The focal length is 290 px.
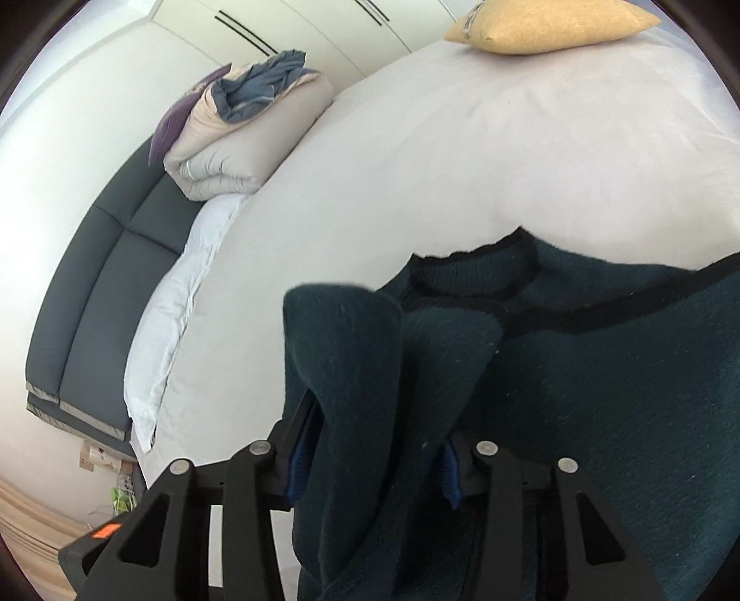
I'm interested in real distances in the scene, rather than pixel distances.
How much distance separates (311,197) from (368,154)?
126 millimetres

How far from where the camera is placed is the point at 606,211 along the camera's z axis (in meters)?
0.135

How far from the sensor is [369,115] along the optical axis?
51.7 centimetres

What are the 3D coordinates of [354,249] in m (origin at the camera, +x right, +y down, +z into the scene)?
(-0.018, -0.076, 0.296)

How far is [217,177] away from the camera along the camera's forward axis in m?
0.889

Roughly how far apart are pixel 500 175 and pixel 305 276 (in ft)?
0.805

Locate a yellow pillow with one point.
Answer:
(550, 27)

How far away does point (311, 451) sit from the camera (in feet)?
0.289

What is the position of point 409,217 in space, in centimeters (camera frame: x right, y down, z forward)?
(3.6, -10.1, 26.2)

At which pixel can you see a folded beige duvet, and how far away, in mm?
(241,134), 741 mm

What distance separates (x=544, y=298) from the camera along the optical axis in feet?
0.452

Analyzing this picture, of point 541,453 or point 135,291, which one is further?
point 135,291

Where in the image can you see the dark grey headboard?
(101,258)

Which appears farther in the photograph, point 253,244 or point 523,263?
point 253,244

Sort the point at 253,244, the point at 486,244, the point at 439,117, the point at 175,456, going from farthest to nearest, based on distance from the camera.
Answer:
the point at 253,244, the point at 175,456, the point at 439,117, the point at 486,244

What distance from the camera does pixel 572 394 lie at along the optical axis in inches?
4.14

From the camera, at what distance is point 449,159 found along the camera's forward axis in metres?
0.264

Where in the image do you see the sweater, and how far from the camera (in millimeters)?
(601,393), 96 millimeters

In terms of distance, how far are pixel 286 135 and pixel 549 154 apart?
3.148ft

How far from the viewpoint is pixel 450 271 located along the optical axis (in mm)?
187

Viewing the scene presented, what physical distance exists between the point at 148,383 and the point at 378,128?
0.907m
